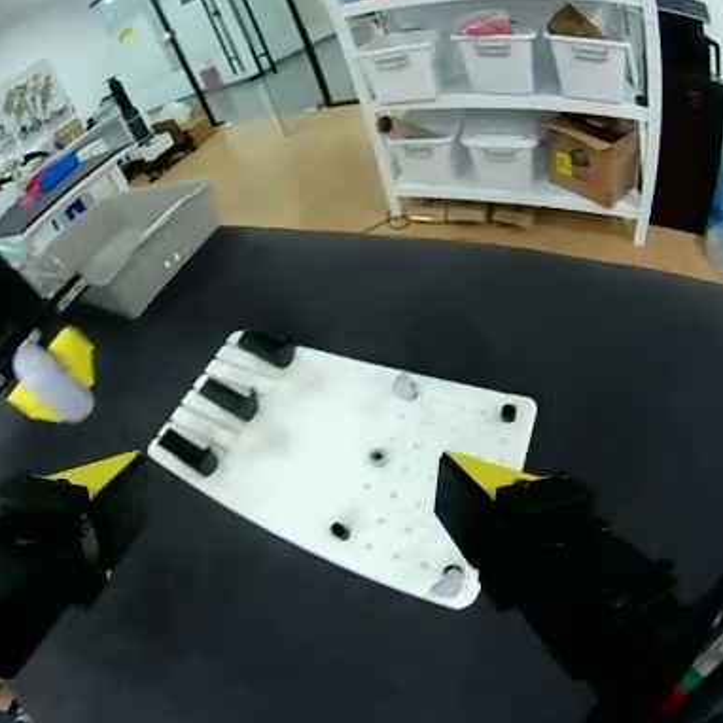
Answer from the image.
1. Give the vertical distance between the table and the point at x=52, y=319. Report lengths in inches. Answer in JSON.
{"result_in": 6.2}
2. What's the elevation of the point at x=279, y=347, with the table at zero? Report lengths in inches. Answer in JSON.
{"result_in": 1.3}
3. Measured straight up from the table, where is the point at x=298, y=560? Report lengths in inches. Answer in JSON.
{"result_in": 0.0}
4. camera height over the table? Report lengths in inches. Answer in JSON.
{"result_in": 10.8}
